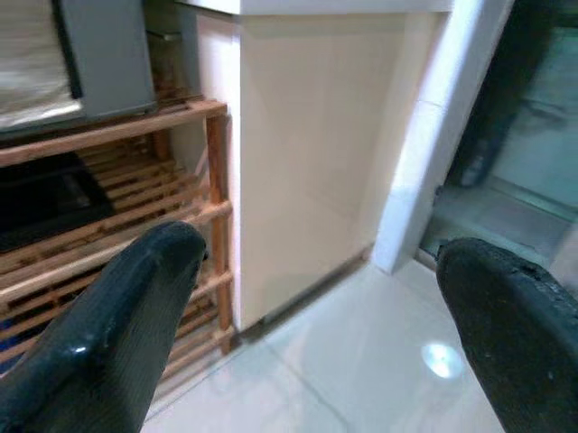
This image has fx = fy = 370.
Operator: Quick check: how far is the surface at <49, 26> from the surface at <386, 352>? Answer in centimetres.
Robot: 88.4 centimeters
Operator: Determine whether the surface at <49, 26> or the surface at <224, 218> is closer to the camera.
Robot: The surface at <49, 26>
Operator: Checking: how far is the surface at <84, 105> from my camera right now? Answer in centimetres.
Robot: 42.6 centimeters
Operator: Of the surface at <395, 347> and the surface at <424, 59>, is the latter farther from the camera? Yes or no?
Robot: No
